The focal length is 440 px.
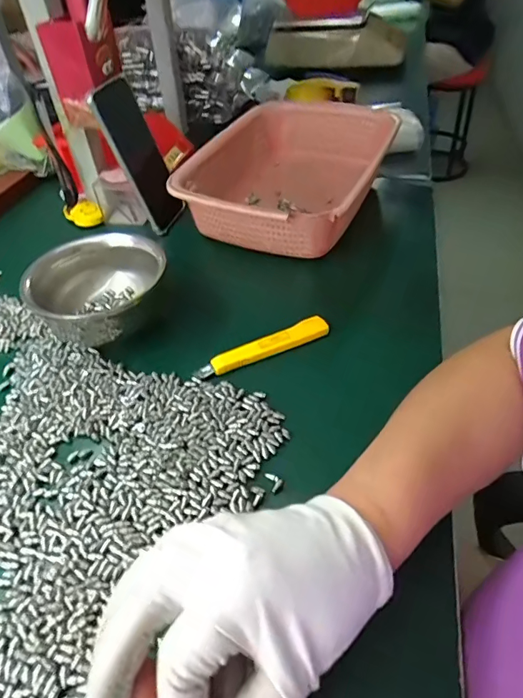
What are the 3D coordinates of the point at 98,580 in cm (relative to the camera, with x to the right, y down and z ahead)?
(-10.0, 14.2, 27.4)

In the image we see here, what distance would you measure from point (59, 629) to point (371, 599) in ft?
0.59

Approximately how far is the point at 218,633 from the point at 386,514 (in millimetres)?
104

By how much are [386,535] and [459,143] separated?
276.4 cm

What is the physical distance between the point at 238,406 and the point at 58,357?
0.18 meters

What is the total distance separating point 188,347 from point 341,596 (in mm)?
614

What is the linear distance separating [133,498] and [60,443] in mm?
85

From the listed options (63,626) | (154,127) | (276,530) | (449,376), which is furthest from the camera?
(154,127)

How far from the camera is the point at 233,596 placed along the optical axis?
7.09 inches

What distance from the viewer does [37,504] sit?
1.026 ft

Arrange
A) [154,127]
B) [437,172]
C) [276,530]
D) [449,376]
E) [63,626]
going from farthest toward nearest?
[437,172], [154,127], [449,376], [63,626], [276,530]

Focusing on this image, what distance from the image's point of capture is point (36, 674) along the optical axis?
0.790 ft

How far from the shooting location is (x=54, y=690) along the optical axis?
23.6 centimetres

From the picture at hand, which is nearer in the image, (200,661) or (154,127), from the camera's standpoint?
(200,661)

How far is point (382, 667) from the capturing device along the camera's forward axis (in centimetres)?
23.7

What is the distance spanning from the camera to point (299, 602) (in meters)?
0.19

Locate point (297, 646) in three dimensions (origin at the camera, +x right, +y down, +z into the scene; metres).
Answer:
(0.015, 0.123, 0.184)

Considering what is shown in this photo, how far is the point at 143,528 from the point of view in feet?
0.97

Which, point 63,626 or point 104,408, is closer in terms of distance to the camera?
point 63,626

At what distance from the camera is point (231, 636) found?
177mm

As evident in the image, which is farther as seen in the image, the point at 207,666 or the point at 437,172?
the point at 437,172

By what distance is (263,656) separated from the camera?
7.10 inches

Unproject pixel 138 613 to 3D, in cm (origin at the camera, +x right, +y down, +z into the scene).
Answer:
(-5.1, 10.9, 18.3)
